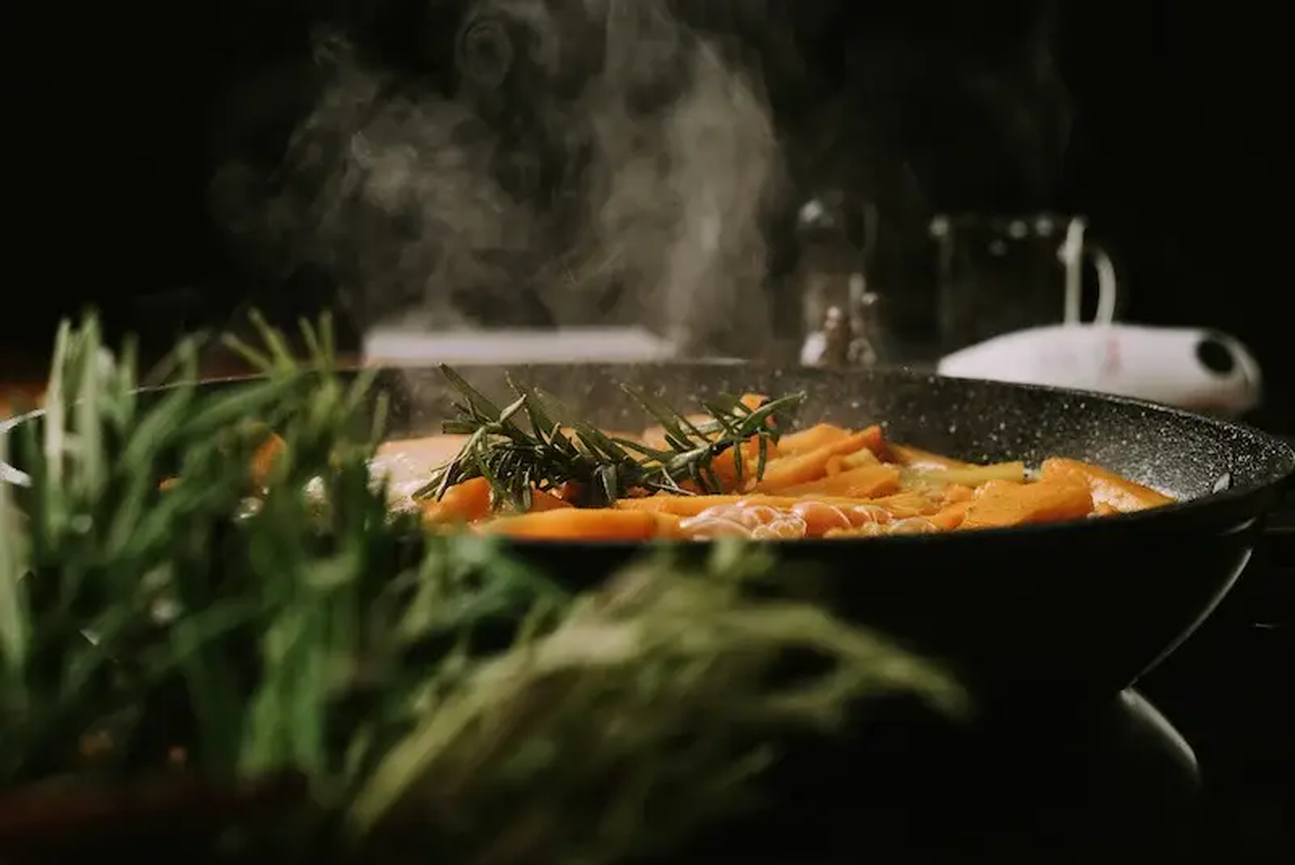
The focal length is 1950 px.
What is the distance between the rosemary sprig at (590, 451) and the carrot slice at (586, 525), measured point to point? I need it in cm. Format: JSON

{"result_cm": 9.7}

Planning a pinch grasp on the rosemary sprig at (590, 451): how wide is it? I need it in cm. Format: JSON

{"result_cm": 2.8}

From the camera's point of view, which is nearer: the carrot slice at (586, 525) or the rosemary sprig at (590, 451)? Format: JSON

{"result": "carrot slice"}

